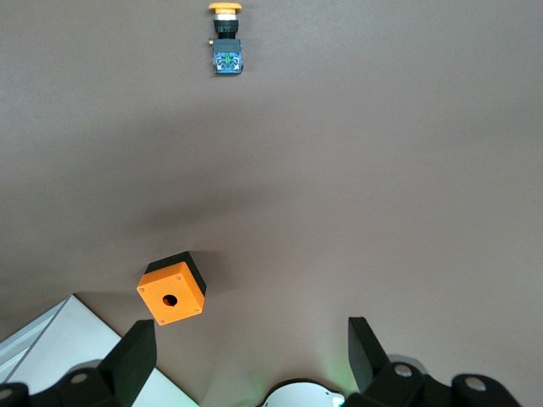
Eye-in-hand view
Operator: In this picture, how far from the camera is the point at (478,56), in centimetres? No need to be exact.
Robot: 44 centimetres or so.
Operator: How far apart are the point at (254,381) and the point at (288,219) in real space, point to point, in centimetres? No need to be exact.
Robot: About 36 centimetres.
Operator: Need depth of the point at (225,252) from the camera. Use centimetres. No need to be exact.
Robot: About 53 centimetres from the camera.
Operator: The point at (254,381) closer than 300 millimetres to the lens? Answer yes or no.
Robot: No.
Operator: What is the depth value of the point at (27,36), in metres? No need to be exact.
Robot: Estimated at 0.40 metres.
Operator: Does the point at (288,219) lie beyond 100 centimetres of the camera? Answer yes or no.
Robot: No.
